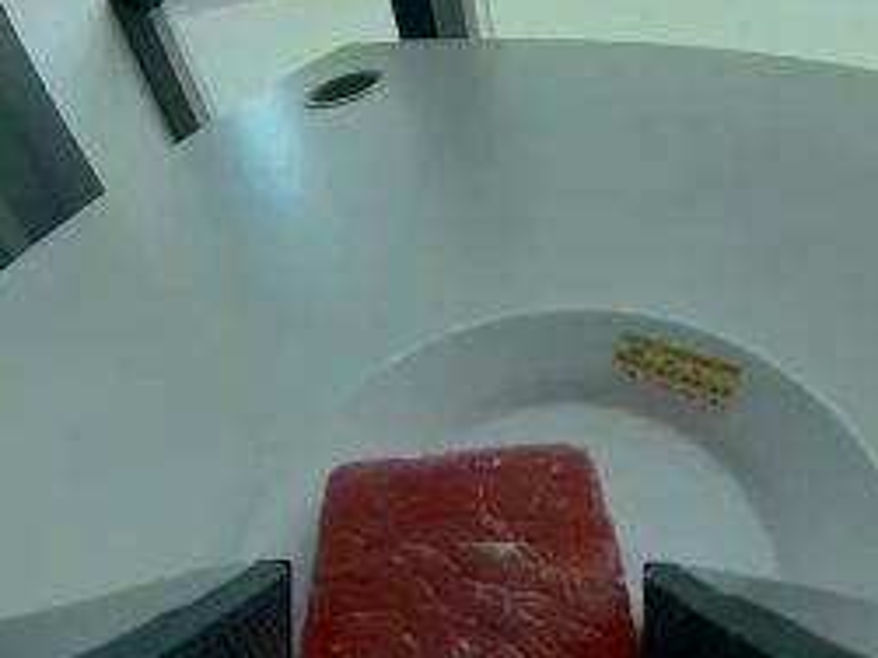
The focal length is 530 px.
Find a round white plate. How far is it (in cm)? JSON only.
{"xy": [872, 491], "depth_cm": 10.3}
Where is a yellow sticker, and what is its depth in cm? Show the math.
Pixel: (676, 372)
Edges: (617, 350), (735, 385)
Apparent size = √((735 − 617)² + (385 − 350)²) = 123 px
Physical size ≈ 3.4 cm
Depth = focal length × physical size ÷ apparent size = 530 × 3.4 ÷ 123 = 14.7 cm
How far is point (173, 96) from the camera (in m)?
1.262
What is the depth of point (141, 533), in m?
0.146
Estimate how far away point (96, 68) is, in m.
1.092
